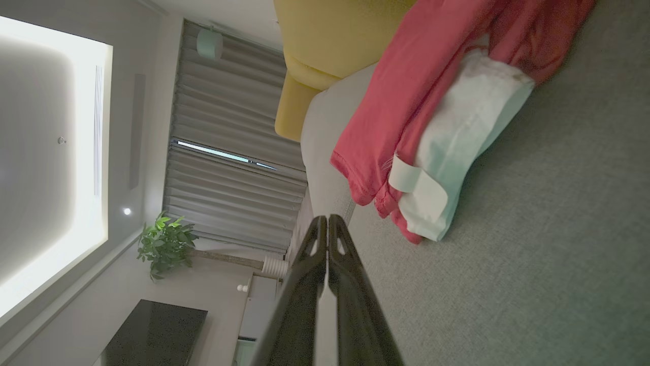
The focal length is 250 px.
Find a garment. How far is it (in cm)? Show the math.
Location: (447, 117)
Edge pixels: (405, 218), (500, 62)
Size in pixels = √((500 − 405)² + (218 − 62)²) = 183 px
Actual size ≈ 11.7 cm
Depth = focal length × actual size ÷ size in pixels = 250 × 11.7 ÷ 183 = 16.0 cm
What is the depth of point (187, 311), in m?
2.644
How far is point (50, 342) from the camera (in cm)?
202.9
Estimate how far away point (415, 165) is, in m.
0.187
